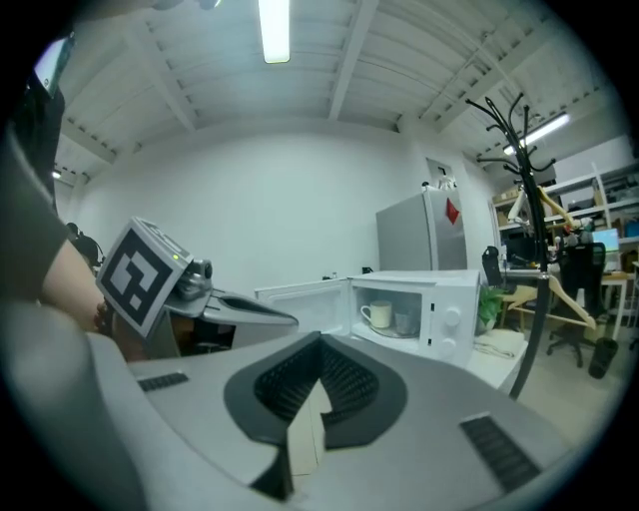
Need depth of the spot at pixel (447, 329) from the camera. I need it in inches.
10.2in
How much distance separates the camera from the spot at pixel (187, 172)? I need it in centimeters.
113.8cm
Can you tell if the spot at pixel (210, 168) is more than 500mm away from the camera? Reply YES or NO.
YES
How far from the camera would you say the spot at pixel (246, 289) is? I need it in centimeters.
115.3cm
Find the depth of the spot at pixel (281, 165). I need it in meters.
1.276m
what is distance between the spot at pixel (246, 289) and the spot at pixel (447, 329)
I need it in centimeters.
127.2cm
